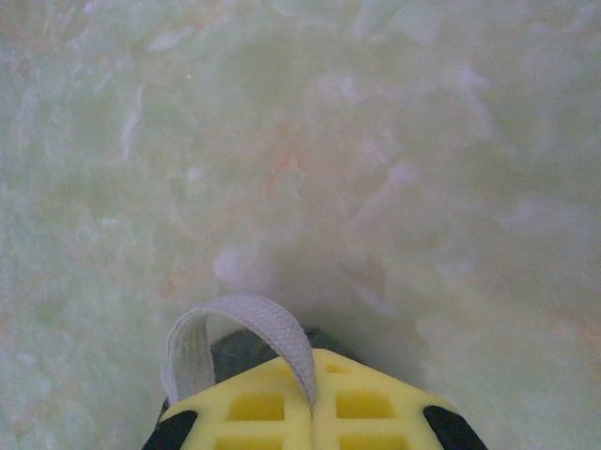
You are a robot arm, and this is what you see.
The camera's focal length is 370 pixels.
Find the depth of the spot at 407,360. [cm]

12.6 centimetres

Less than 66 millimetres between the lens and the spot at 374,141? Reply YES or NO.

NO

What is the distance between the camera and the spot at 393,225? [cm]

12.6 centimetres

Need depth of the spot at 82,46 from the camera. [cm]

21.7 centimetres

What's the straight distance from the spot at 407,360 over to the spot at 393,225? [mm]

47 millimetres

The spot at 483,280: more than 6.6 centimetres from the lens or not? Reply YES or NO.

YES

